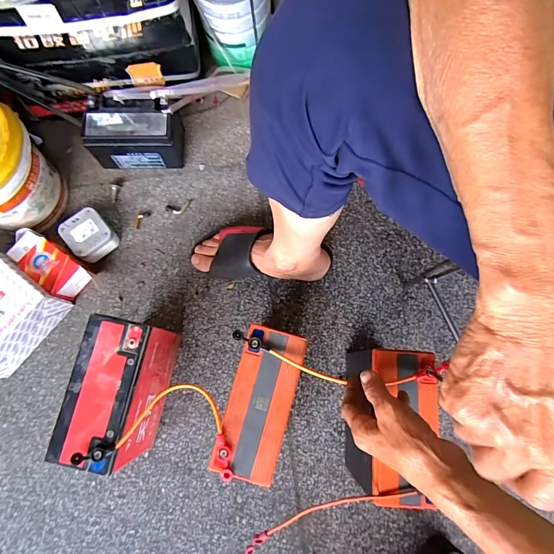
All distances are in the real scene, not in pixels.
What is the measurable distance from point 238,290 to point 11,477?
0.46 metres

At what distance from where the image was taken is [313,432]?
22.39 inches

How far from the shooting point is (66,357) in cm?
58.2

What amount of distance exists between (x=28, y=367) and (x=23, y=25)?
50.6 cm

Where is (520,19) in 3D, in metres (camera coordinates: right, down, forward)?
(0.109, -0.115, 0.168)

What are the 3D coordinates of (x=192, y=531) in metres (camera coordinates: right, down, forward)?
(-0.130, 0.393, 0.527)

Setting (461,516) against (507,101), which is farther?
(461,516)

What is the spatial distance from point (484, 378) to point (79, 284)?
1.912 ft

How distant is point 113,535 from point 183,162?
62.8 centimetres

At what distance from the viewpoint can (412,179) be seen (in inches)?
9.91

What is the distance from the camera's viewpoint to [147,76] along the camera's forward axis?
619 mm

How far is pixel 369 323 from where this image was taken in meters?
0.62

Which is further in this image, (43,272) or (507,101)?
(43,272)

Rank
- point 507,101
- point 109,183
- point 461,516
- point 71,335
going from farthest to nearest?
point 109,183 > point 71,335 > point 461,516 > point 507,101

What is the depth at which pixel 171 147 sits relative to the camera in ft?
1.97

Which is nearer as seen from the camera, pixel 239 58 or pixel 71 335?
pixel 71 335

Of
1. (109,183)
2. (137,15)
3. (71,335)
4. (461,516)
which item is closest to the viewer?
(461,516)

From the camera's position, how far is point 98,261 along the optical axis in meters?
0.62

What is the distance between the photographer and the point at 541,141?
17.9cm

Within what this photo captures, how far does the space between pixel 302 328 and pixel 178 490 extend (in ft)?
1.06

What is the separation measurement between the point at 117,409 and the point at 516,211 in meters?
0.43

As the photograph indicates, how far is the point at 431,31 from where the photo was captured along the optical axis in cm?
19.0

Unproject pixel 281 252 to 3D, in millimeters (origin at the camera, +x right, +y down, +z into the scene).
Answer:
(5, -33, 493)
